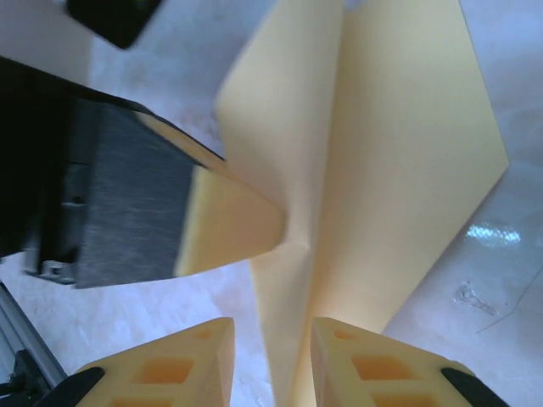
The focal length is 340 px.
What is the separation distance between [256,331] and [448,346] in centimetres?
9.8

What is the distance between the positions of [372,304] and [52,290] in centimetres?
37.5

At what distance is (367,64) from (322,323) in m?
0.12

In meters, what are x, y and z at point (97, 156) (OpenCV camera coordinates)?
(-0.046, -0.013, 0.087)

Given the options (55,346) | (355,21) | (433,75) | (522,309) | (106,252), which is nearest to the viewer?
(106,252)

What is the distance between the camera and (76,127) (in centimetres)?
8.7

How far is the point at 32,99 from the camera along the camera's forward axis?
82 millimetres

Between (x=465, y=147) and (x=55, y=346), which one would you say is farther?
(x=55, y=346)

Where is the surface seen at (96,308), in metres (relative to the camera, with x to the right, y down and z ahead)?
(-0.162, 0.094, 0.306)

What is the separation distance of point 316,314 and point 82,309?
0.27 m

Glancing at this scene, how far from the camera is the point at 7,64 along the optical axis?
0.08m

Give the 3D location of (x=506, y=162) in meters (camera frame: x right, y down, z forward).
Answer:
(0.083, -0.016, 0.118)

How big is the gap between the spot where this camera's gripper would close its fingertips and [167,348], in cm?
3.2

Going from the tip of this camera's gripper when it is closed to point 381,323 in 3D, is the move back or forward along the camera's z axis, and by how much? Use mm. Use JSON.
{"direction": "forward", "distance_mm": 48}

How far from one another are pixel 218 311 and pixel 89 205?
135 millimetres

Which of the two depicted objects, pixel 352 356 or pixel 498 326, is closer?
pixel 352 356

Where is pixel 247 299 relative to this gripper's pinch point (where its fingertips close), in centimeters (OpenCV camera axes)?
(-1.5, 1.8, 9.8)

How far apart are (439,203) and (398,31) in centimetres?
7.7

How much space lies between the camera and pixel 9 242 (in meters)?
0.09

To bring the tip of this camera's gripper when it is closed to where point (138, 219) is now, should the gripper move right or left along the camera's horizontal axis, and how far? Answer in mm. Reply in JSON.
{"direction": "left", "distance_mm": 36}

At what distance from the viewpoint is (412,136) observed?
0.453 ft

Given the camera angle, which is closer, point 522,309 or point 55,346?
point 522,309

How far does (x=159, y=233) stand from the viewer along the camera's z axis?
89 millimetres

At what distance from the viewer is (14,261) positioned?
46.3 cm

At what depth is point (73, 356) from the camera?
33.1cm

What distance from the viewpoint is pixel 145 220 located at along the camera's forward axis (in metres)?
0.09

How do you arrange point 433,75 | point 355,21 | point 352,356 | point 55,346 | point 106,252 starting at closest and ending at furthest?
point 352,356, point 106,252, point 433,75, point 355,21, point 55,346
